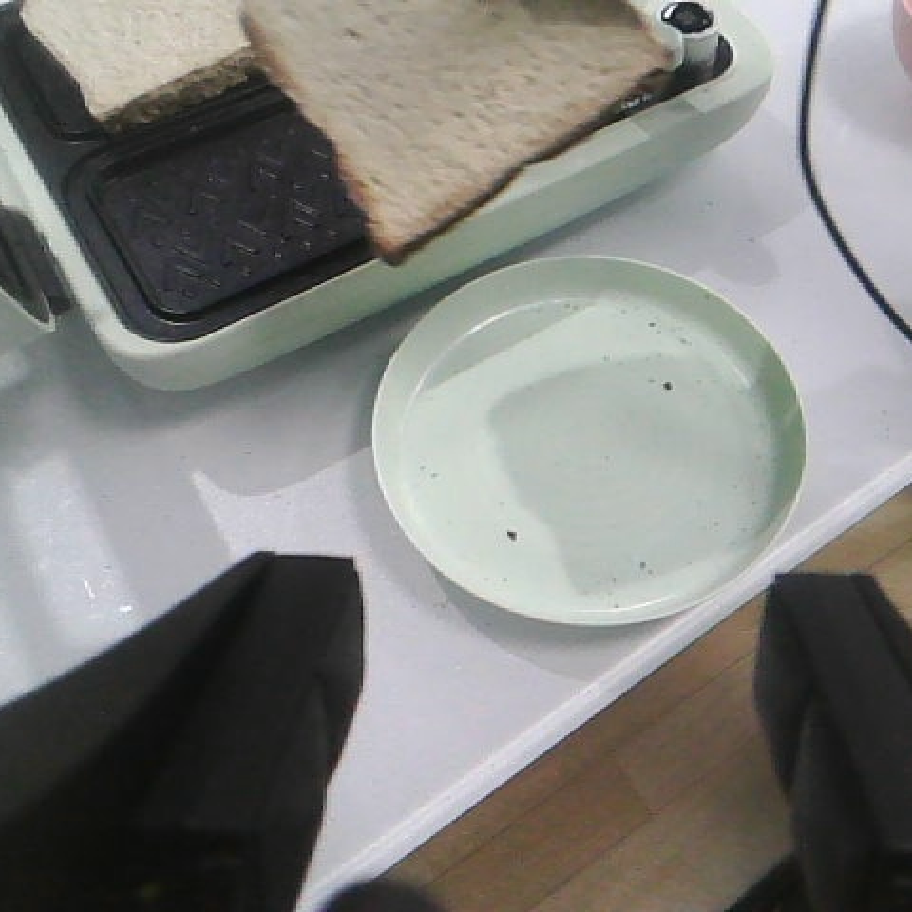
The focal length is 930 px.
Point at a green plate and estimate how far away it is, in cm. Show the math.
Pixel: (589, 436)
Endpoints: (373, 441), (804, 441)
Size in pixels = 804 - 373 = 431 px
True size ≈ 18.3 cm
Distance from the camera = focal length * true size / size in pixels = 930 * 18.3 / 431 = 39.5 cm
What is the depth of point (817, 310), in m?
0.459
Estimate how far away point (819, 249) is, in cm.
48.1
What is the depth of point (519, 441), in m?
0.407
